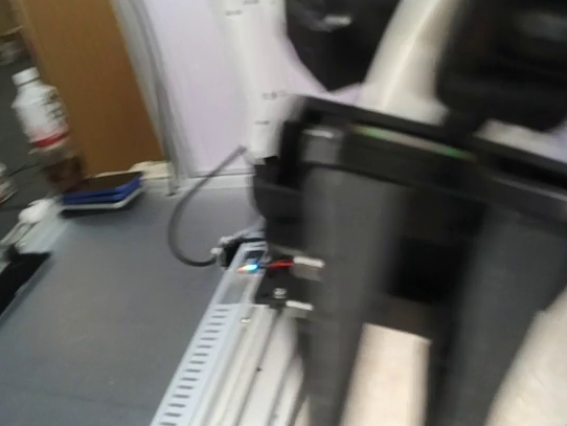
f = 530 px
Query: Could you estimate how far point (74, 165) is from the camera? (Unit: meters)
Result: 0.972
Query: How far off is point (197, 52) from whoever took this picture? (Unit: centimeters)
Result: 76.2
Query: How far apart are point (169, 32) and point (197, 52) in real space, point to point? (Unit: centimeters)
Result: 5.0
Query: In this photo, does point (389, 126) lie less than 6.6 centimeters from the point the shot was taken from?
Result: No.
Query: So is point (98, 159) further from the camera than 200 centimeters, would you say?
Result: No.
